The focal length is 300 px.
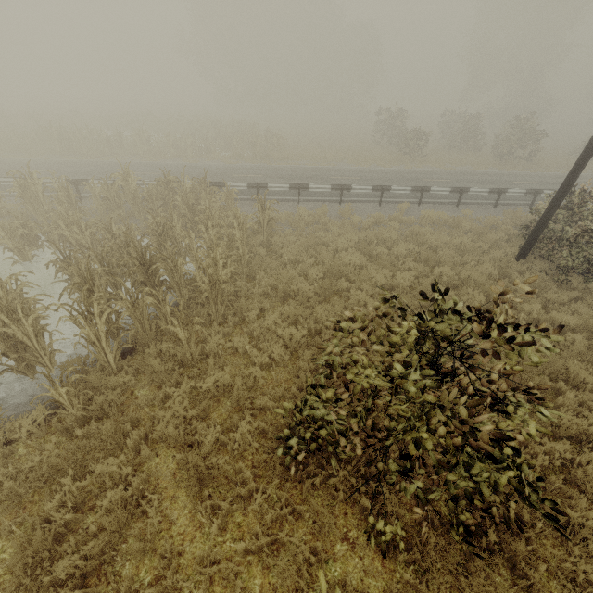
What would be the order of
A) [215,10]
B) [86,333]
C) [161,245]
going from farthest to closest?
[215,10] → [161,245] → [86,333]

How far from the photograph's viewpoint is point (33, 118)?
94.0ft

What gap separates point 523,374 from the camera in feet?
19.1

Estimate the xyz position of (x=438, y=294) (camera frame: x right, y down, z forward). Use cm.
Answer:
(161, -3, 336)

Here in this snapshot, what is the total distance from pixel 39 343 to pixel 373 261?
358 inches

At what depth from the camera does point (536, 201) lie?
1595cm

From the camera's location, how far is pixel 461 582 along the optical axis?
11.5ft

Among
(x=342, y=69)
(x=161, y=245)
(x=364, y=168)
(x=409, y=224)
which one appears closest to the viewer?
(x=161, y=245)

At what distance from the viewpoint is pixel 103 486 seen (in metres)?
4.25

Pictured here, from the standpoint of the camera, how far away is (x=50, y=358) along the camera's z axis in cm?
594

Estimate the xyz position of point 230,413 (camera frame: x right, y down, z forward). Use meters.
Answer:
(-1.22, 2.16, 5.46)

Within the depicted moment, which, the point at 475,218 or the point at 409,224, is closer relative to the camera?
the point at 409,224

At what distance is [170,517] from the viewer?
159 inches

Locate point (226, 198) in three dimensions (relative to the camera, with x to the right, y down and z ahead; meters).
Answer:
(-2.74, -3.84, 11.63)

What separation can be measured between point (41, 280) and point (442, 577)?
12.4 meters

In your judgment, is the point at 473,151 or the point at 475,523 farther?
the point at 473,151

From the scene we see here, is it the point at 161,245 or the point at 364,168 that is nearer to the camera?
the point at 161,245

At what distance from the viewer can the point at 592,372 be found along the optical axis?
637cm

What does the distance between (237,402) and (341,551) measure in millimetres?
2737

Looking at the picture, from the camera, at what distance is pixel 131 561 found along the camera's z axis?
148 inches

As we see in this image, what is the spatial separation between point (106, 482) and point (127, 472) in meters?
0.28
